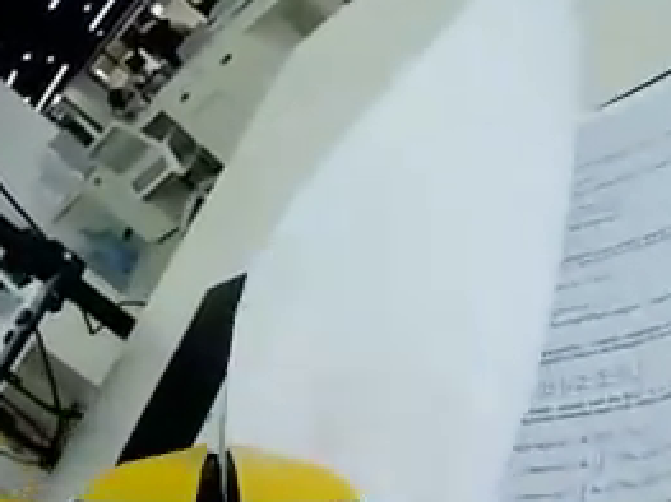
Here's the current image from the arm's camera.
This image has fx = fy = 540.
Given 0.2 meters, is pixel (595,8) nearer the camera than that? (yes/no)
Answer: No.
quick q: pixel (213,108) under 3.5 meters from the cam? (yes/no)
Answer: Yes.
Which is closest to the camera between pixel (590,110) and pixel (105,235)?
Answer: Pixel (590,110).
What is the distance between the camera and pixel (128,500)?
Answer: About 0.083 meters.
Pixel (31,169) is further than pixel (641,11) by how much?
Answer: About 3.608 meters.
